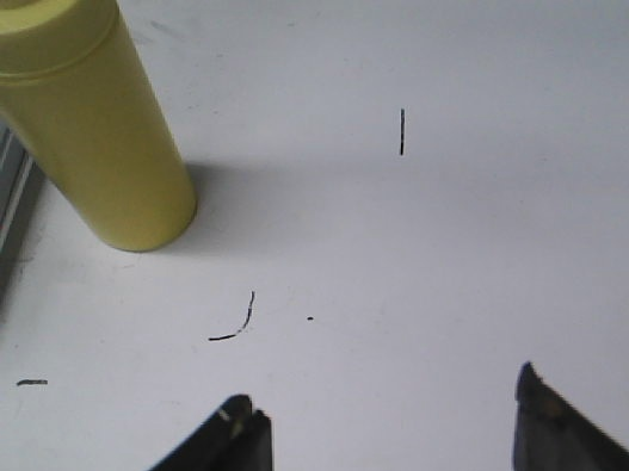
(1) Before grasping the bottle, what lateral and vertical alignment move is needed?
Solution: 12.3 cm to the left / 5.2 cm up
